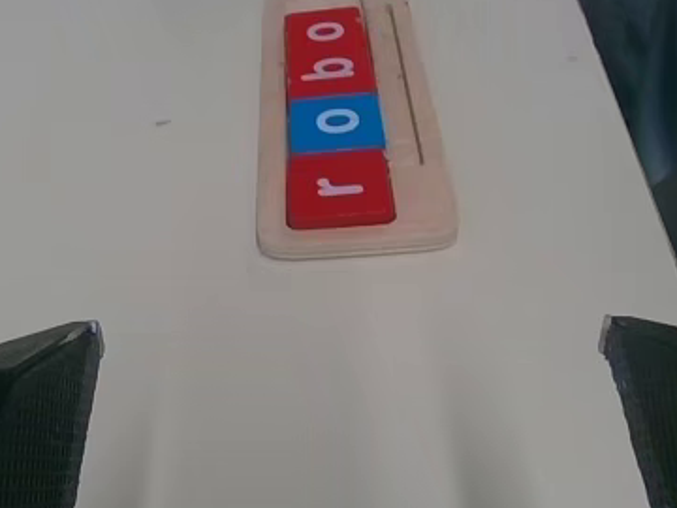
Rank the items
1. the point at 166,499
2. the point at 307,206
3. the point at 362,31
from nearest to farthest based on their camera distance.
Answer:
the point at 166,499 < the point at 307,206 < the point at 362,31

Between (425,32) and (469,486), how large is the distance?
181 mm

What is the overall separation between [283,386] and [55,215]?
0.098 meters

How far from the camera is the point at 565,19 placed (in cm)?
28.2

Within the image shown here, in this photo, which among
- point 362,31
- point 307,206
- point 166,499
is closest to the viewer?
point 166,499

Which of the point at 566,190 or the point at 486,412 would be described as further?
the point at 566,190

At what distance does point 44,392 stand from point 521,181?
16.8 centimetres

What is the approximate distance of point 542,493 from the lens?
15.3 centimetres

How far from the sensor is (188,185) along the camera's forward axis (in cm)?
22.9

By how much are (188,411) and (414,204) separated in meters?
0.087

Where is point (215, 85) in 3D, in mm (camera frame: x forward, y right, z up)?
(266, -45, 60)

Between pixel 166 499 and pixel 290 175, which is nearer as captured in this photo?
pixel 166 499

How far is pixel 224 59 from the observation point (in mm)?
278

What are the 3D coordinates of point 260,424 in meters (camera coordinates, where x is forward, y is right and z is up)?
(0.168, -0.018, -0.039)

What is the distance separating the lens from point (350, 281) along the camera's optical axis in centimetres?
19.6

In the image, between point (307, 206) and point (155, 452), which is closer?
point (155, 452)

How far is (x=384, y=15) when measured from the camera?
290 millimetres

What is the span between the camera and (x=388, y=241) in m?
0.204

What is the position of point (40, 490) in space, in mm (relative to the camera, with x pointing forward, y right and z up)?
(78, -33, -26)

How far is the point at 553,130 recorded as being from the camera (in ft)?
0.775

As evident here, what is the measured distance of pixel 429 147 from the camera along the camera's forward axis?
0.230 meters

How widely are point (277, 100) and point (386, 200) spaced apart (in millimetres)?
66

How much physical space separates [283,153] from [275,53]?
0.060m
